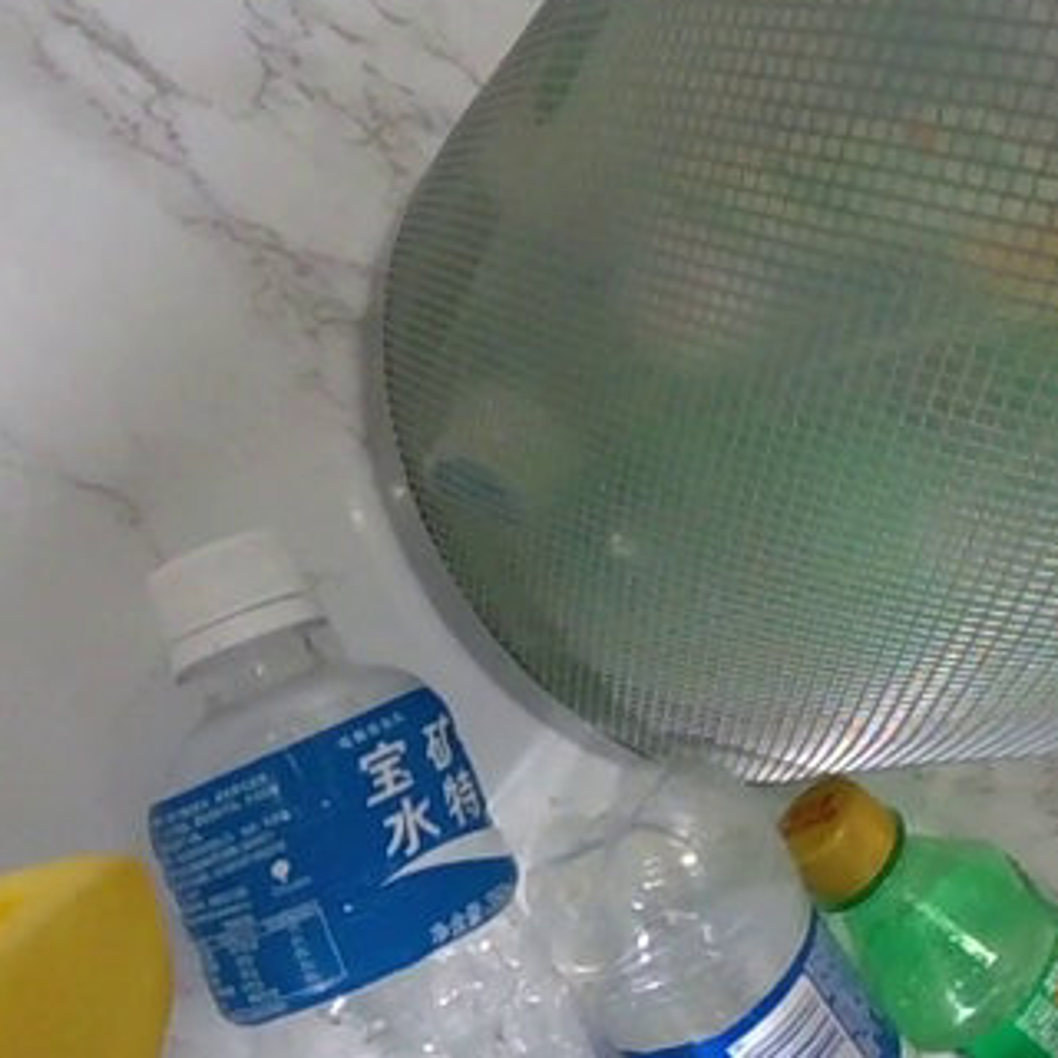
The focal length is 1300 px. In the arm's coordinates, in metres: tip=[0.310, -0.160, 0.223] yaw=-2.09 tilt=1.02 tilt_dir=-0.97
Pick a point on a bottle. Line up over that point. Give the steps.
Bottle: at (332, 854)
Spot straight below the gripper: (55, 967)
Error right in the picture ~ 0.032 m
Error up in the picture ~ 0.021 m
Picture right, in the arm's axes = (cos(yaw), sin(yaw)) = (cos(-2.09), sin(-2.09)) = (-0.496, -0.868)
Picture up, in the arm's axes = (-sin(yaw), cos(yaw)) = (0.868, -0.496)
Move = error right * picture right + error up * picture up = 0.032 * (-0.496, -0.868) + 0.021 * (0.868, -0.496) = (0.002, -0.038) m
Target = tip + move = (0.310, -0.160) + (0.002, -0.038) = (0.312, -0.198) m
Distance to move = sqrt(0.002**2 + (-0.038)**2) = 0.038 m
Lined up before the move (within 0.02 m)? 0.038 >= 0.02, so no
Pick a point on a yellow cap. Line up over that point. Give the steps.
Yellow cap: at (838, 828)
Spot straight below the gripper: (55, 967)
Error right in the picture ~ 0.171 m
Error up in the picture ~ 0.039 m
Picture right, in the arm's axes = (cos(yaw), sin(yaw)) = (cos(-2.09), sin(-2.09)) = (-0.496, -0.868)
Picture up, in the arm's axes = (-sin(yaw), cos(yaw)) = (0.868, -0.496)
Move = error right * picture right + error up * picture up = 0.171 * (-0.496, -0.868) + 0.039 * (0.868, -0.496) = (-0.051, -0.168) m
Target = tip + move = (0.310, -0.160) + (-0.051, -0.168) = (0.259, -0.328) m
Distance to move = sqrt((-0.051)**2 + (-0.168)**2) = 0.176 m
Lined up before the move (within 0.02 m)? 0.176 >= 0.02, so no
